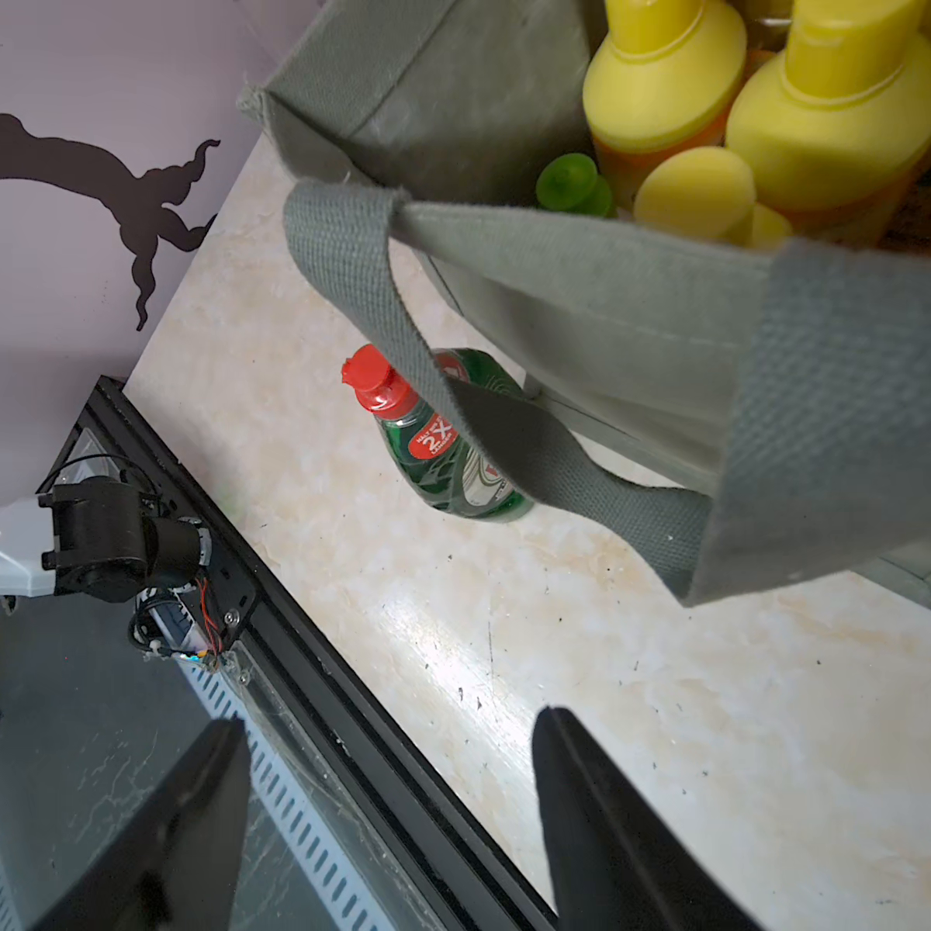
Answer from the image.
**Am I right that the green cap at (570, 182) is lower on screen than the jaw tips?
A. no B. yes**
A.

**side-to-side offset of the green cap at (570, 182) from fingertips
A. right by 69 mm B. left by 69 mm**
A.

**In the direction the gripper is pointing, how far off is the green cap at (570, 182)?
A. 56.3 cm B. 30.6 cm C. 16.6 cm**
C.

